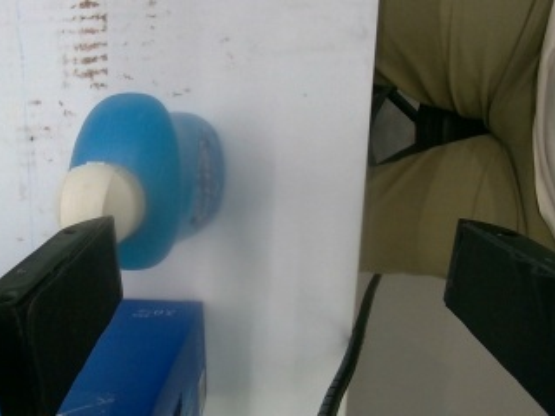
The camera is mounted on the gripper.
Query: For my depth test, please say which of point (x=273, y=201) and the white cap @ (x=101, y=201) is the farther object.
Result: point (x=273, y=201)
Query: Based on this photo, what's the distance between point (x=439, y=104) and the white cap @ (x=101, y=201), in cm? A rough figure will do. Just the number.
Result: 44
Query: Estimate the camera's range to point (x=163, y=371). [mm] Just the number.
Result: 230
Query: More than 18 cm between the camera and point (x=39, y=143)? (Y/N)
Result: Y
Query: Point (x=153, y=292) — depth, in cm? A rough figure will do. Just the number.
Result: 34
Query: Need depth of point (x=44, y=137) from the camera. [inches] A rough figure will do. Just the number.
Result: 12
